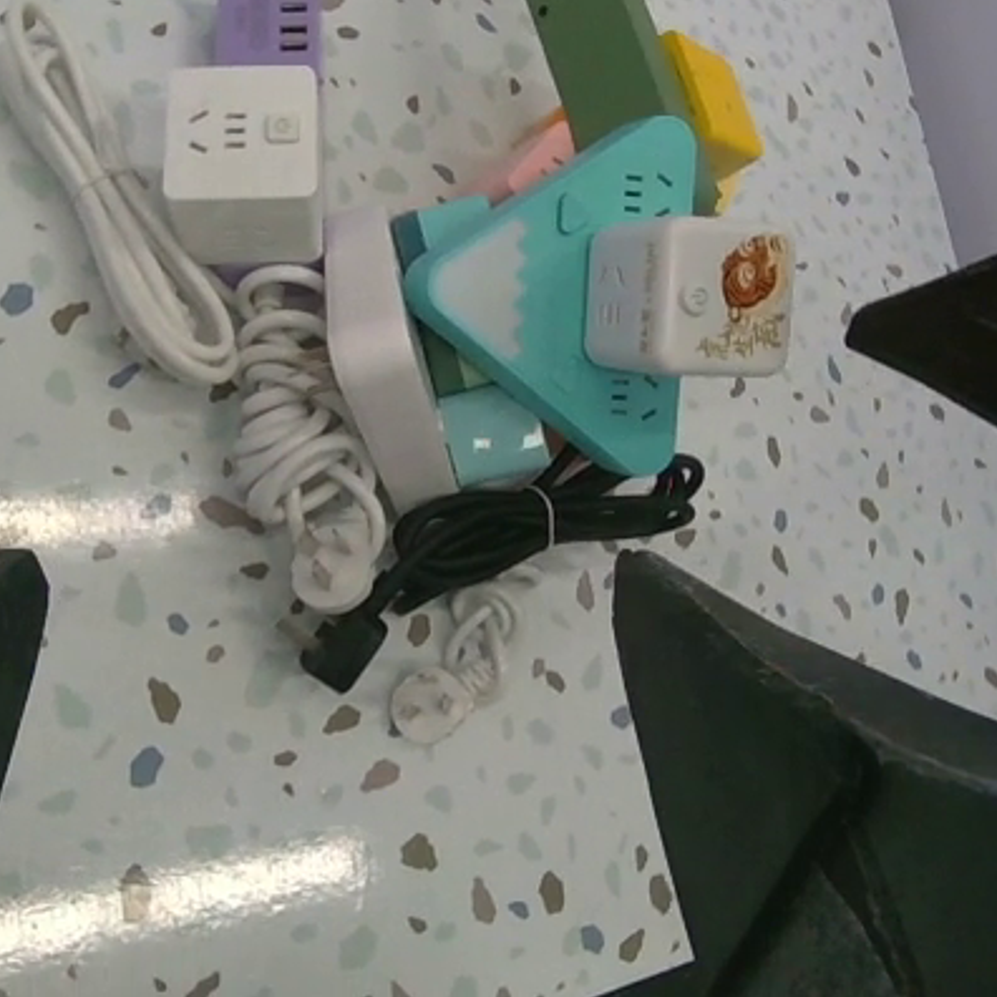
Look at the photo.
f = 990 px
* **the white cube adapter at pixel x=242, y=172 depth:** 37.2 cm
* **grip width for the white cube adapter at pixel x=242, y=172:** 5.8 cm
